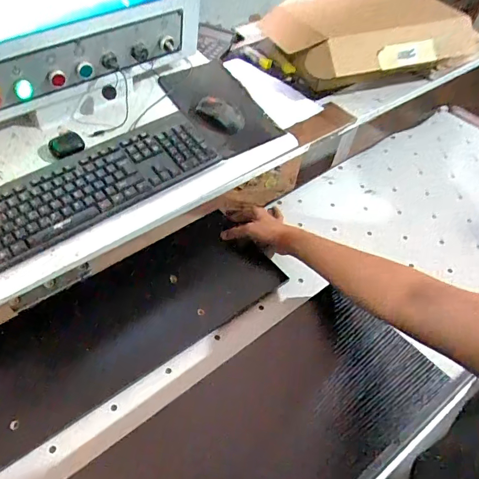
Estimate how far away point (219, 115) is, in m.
0.750
